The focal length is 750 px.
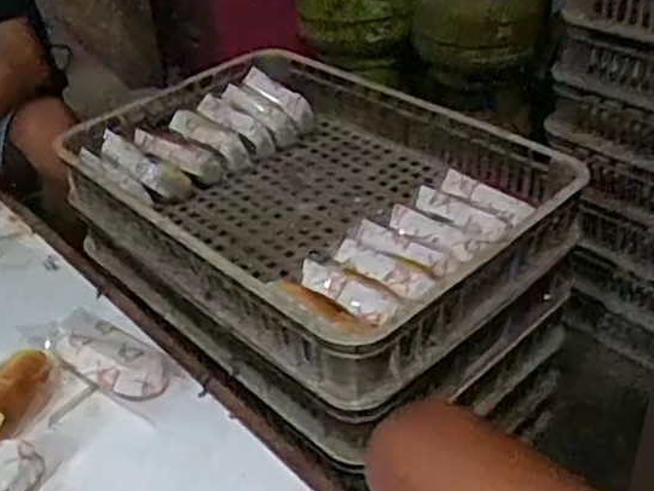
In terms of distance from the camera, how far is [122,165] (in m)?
1.067

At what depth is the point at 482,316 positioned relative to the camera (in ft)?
2.715

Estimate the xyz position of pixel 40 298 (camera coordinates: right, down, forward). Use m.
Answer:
(-0.398, 0.073, 1.035)

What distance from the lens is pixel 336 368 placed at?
74.3cm

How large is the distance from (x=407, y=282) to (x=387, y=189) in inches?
12.78

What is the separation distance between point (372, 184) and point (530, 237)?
0.313 m

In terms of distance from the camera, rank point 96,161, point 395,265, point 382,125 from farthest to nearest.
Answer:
point 382,125 → point 96,161 → point 395,265

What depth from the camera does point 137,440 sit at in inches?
32.17

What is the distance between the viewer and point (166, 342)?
3.110 feet

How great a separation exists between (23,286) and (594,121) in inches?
34.60

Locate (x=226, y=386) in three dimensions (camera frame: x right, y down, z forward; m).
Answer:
(-0.118, 0.165, 0.875)

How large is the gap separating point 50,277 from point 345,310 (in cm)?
51.4

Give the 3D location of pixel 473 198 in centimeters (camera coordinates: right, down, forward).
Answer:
(17.7, -5.6, 90.2)

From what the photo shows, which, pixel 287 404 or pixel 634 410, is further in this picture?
pixel 634 410

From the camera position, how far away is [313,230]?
100.4 cm

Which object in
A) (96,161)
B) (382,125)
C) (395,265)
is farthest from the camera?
(382,125)

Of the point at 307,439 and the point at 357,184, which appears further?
the point at 357,184

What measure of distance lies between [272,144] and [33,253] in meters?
0.396

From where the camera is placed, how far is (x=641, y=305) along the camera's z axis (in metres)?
1.222

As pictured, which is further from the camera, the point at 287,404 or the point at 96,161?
the point at 96,161

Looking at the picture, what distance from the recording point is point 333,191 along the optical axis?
3.553 feet

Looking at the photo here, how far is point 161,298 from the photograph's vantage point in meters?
1.054

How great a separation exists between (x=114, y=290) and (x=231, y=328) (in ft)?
0.846
